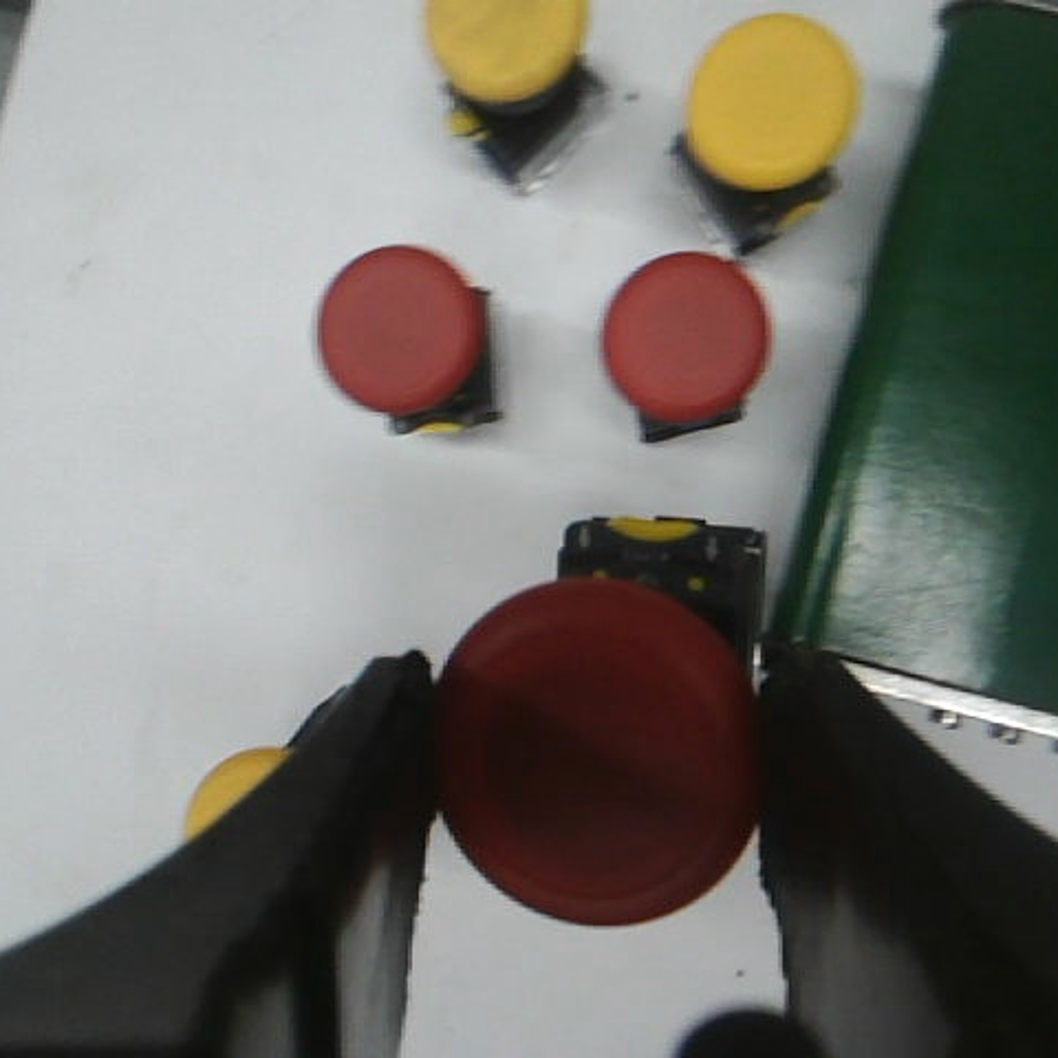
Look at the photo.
Input: If a laser pointer held at the red button at (596,728) put its dot on the yellow button at (772,109), in which direction across the image was it shining, left or right?
A. left B. right
Output: B.
Input: Suppose the robot is aiming for the red button at (596,728) but is positioned above the yellow button at (772,109) by mistake. To fix this, should it move left or right?
A. left B. right
Output: A.
Input: In standard image coordinates, where y grows downward, which of the yellow button at (772,109) or the red button at (596,728) has the smaller y value?
A. the yellow button B. the red button
Output: A.
Input: Would the camera flash's light be stronger by the time it reached the red button at (596,728) than at the yellow button at (772,109)?
A. yes B. no
Output: A.
Input: If the picture were mirrored top-to-bottom, would the yellow button at (772,109) then sit nearer the top edge than the red button at (596,728)?
A. no B. yes
Output: A.
